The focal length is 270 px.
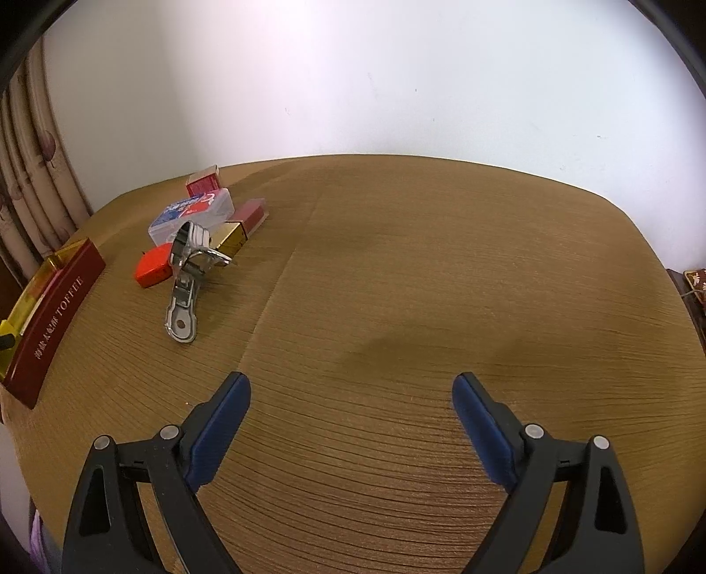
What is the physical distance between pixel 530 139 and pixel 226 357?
1.439ft

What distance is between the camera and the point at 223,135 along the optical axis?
37.9 centimetres

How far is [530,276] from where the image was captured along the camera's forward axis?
0.553 ft

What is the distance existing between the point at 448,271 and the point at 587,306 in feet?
0.368

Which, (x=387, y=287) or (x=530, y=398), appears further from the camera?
(x=387, y=287)

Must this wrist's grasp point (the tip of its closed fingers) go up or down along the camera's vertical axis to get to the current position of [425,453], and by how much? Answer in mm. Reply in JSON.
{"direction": "down", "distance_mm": 31}

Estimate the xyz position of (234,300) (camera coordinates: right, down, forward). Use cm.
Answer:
(-8.5, -0.1, 18.0)

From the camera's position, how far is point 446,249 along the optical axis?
19.5 centimetres

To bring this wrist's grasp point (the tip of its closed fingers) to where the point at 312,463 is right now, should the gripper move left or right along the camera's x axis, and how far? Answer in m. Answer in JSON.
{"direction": "left", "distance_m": 0.020}

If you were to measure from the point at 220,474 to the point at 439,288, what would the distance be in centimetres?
16.7

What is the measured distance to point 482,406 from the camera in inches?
3.12

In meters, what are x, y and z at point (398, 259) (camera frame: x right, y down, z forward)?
(0.032, -0.030, 0.191)

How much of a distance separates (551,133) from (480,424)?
1.337ft

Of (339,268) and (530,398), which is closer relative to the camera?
(530,398)

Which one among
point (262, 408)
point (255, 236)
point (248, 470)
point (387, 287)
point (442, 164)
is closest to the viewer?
point (248, 470)

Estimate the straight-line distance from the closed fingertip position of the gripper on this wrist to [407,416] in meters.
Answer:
0.032

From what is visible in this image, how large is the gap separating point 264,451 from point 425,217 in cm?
21.6

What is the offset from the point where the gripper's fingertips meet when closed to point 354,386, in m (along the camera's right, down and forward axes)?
(-0.001, 0.005, 0.002)

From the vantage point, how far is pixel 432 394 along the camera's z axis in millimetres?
123

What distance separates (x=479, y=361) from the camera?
0.431 ft

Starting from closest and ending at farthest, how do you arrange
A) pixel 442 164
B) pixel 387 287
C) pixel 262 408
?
pixel 262 408, pixel 387 287, pixel 442 164

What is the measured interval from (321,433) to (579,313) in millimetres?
180

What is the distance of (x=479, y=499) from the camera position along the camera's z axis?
0.084 meters

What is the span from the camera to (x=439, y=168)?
0.309 metres

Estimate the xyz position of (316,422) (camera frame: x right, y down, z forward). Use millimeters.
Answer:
(-18, 57, 120)

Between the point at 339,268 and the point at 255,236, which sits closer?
the point at 339,268

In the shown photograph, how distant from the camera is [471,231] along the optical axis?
0.688 feet
